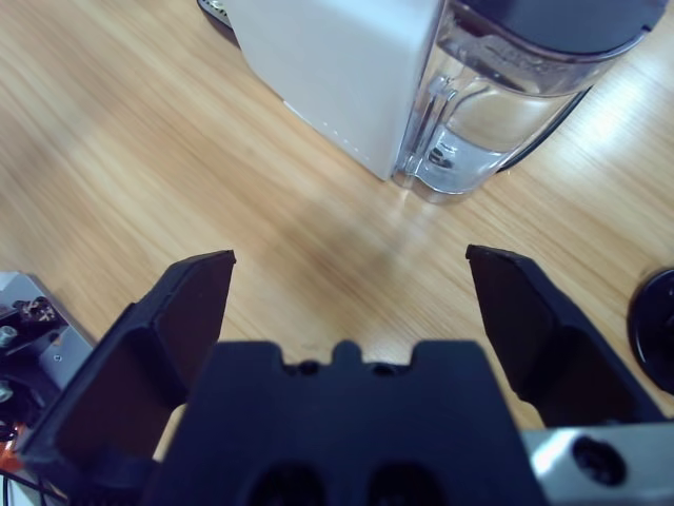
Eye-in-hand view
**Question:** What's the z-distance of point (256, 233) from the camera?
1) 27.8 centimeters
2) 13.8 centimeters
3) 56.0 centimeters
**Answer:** 1)

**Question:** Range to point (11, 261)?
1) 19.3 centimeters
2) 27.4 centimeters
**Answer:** 2)

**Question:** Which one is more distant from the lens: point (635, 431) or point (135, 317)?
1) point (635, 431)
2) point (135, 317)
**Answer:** 2)

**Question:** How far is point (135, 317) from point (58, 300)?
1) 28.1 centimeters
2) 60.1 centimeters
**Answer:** 1)

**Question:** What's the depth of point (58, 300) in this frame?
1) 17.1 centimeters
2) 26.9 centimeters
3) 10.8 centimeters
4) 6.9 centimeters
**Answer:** 2)

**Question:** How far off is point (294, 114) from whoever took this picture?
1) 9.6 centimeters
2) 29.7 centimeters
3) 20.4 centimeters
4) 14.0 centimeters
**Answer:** 2)

